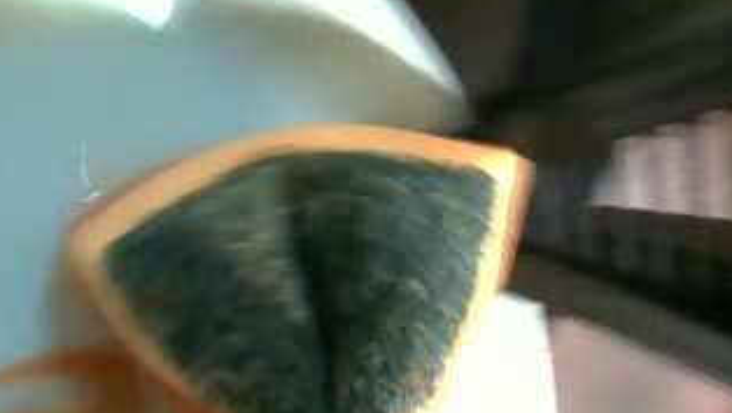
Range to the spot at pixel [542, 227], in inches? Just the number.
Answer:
4
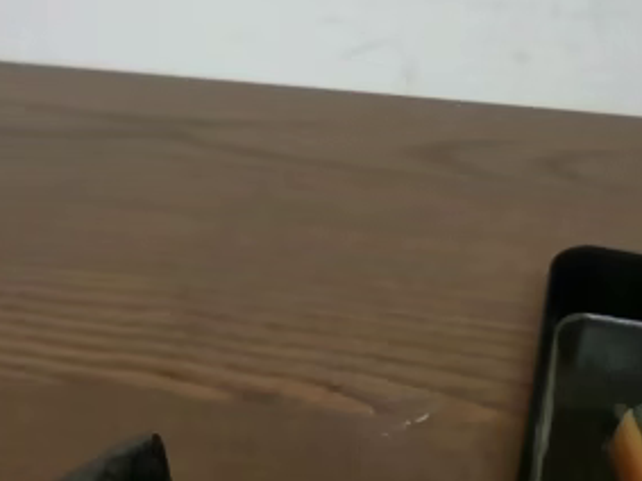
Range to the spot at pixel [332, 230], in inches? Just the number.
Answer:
17
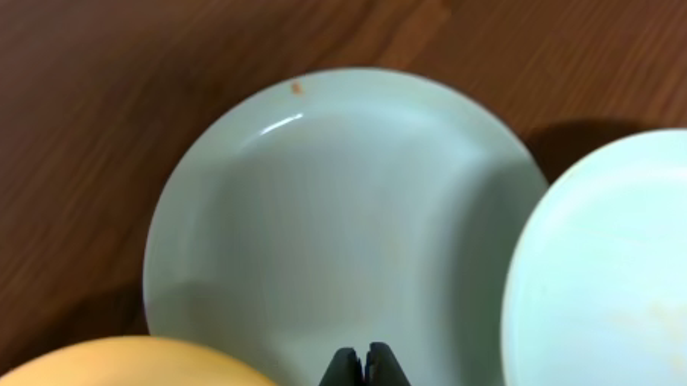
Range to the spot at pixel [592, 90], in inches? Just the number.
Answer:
10
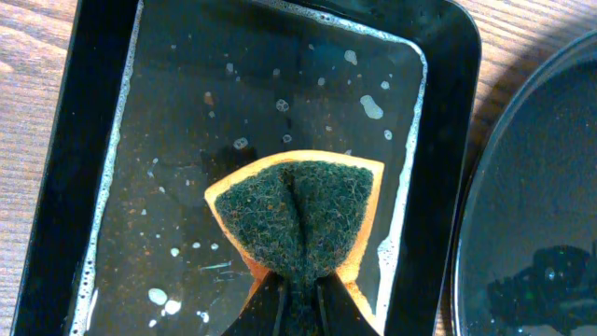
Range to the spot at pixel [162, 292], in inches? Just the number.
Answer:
6
